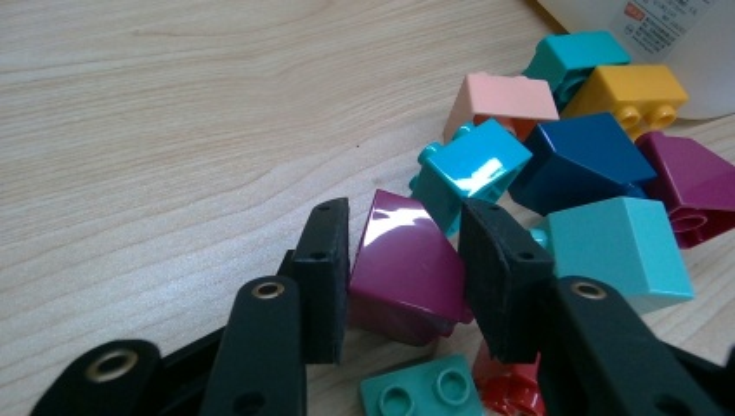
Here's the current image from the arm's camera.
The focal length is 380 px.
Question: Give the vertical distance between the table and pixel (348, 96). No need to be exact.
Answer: about 0 mm

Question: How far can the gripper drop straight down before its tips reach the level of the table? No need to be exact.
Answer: about 22 mm

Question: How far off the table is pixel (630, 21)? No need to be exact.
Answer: about 33 mm

